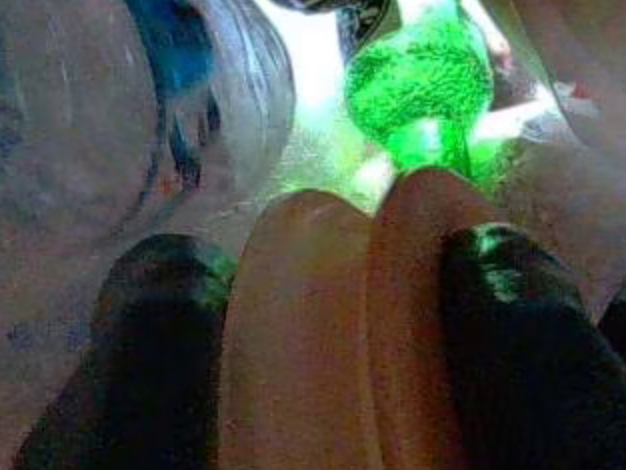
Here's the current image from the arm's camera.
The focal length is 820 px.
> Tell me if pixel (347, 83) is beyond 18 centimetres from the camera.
yes
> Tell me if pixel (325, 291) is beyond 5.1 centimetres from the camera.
yes
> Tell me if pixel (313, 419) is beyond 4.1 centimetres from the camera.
yes
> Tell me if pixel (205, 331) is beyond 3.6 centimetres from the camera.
yes
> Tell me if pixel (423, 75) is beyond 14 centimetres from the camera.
yes
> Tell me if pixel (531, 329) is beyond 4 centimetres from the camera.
yes
